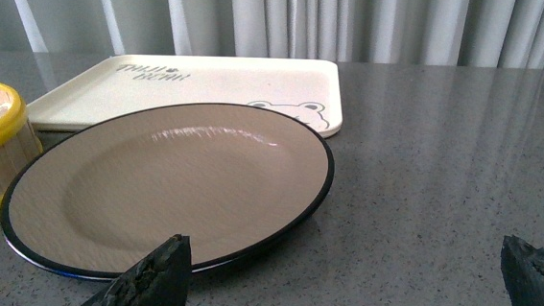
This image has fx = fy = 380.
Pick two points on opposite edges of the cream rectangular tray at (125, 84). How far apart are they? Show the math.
Real span ≈ 39.3 cm
Opposite edges: (51, 91), (340, 98)
Span in pixels = √((340 − 51)² + (98 − 91)²) = 289 px
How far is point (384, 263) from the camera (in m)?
0.271
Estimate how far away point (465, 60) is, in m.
0.720
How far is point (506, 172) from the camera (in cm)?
38.0
